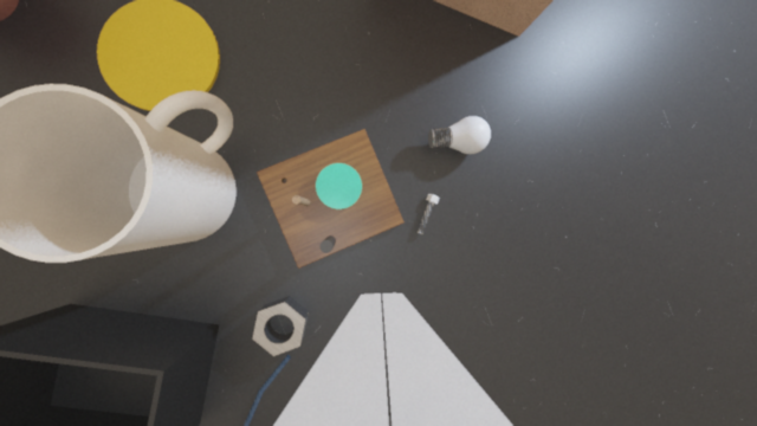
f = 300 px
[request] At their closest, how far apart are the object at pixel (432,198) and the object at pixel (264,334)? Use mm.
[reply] 120
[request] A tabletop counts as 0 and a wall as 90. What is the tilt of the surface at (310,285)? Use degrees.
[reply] 0
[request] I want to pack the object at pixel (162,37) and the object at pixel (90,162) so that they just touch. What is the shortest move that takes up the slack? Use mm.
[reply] 25
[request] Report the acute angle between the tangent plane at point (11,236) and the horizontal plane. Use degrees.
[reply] 90
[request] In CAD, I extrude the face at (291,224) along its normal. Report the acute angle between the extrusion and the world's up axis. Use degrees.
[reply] 0
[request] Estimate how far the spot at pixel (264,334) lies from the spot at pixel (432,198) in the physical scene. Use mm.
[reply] 182
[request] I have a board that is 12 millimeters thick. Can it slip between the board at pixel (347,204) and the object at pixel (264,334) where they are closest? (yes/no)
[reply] Yes
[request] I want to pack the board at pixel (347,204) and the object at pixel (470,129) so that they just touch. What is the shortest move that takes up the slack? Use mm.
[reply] 48
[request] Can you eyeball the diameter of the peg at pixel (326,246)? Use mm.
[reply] 9
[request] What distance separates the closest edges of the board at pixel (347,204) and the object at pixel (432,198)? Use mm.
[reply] 15
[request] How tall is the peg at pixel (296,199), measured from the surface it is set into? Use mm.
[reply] 53
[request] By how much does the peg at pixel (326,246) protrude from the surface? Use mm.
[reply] 48
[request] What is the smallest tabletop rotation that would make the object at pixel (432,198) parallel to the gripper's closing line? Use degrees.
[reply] 67
